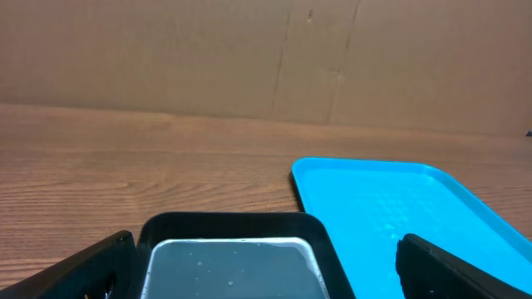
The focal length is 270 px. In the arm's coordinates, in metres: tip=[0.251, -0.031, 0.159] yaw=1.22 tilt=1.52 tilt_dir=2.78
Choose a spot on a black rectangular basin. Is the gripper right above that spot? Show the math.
Black rectangular basin: pixel (233, 223)
Where the gripper would land: below the picture
Gap right in the picture ≈ -0.012 m
Gap up in the picture ≈ 0.153 m
Picture right, in the arm's axes = (cos(yaw), sin(yaw)) = (cos(1.22), sin(1.22)) = (0.344, 0.939)
Picture up, in the arm's axes = (-sin(yaw), cos(yaw)) = (-0.939, 0.344)
Move = gap right × picture right + gap up × picture up = -0.012 × (0.344, 0.939) + 0.153 × (-0.939, 0.344) = (-0.148, 0.041) m
Target = tip + move = (0.251, -0.031) + (-0.148, 0.041) = (0.103, 0.010) m
Distance to move = √((-0.148)² + 0.041²) = 0.154 m
Lined up (within 0.02 m)? 0.154 ≥ 0.02, so no
